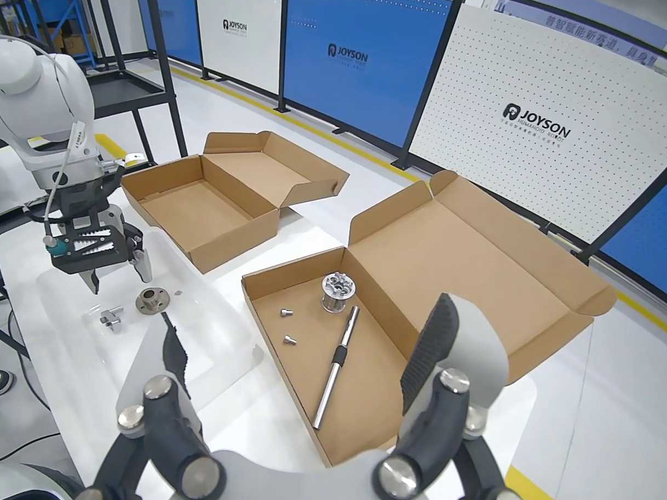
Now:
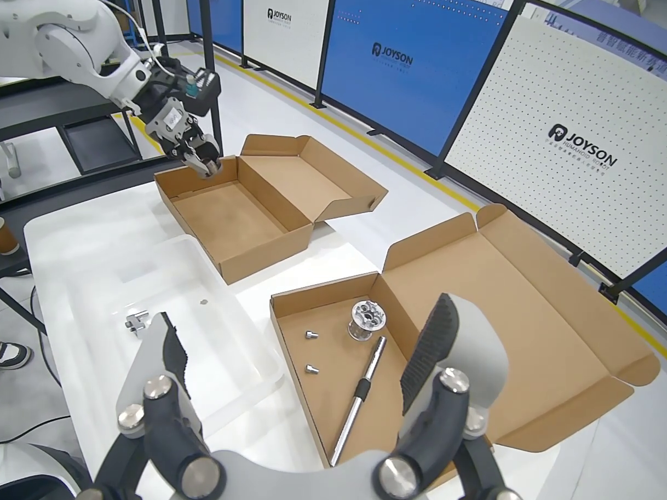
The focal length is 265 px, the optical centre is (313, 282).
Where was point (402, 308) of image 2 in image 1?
[369, 275]
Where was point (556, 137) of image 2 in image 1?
[510, 116]
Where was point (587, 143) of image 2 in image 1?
[540, 118]
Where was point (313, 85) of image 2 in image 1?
[275, 91]
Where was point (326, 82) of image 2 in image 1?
[287, 86]
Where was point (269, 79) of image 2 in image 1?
[232, 88]
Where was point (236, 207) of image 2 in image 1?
[204, 203]
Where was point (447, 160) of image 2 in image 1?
[411, 150]
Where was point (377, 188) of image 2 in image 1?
[338, 172]
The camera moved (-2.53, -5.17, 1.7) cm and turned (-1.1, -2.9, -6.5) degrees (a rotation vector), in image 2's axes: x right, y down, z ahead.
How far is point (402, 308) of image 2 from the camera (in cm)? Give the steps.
Match in image 1: (369, 275)
Lens distortion: small
With the camera's turn undone = (369, 275) rotated by (1.1, 2.9, 6.5) degrees = (384, 277)
Parallax in y = 277 - 308 = -31 px
Pixels from centre = 277 - 282 = -5 px
Depth = (focal length × move down - pixels from centre × move ahead) / parallax = (265 × (-5.17) - (-5) × 1.7) / (-31) = (-1370.05 - (-8.5)) / (-31) = -1361.55 / (-31) = 43.9 cm
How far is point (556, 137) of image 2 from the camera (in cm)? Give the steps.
Match in image 1: (510, 116)
Lens distortion: too large to triangulate
Depth ≈ 138.1 cm
